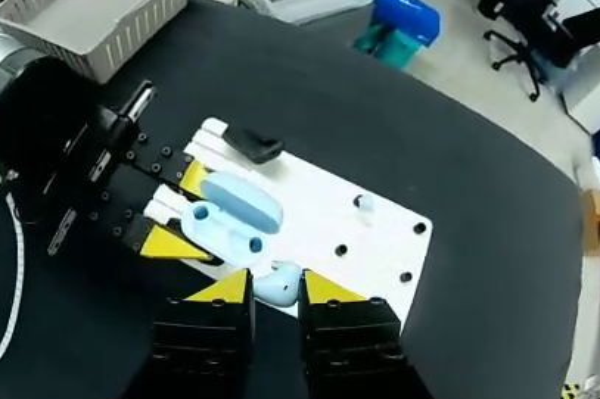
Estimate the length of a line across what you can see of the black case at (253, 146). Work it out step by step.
True span ~ 6.3 cm
Edges: (223, 135), (278, 156)
Apparent span = sqrt((278 - 223)**2 + (156 - 135)**2) = 59 px
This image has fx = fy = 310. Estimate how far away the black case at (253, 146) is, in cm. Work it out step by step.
Depth = focal length * true span / apparent span = 310 * 6.3 / 59 = 33.1 cm
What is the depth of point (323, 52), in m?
0.457
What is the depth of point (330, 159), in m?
0.367
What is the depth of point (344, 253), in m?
0.304
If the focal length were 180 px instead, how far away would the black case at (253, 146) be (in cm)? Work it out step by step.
Depth = focal length * true span / apparent span = 180 * 6.3 / 59 = 19.2 cm
